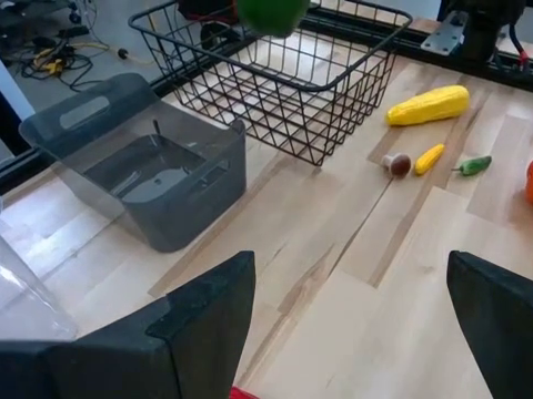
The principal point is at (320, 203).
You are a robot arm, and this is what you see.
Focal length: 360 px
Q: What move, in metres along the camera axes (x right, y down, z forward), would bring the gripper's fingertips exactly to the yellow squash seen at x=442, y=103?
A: 0.153, -0.152, 0.370
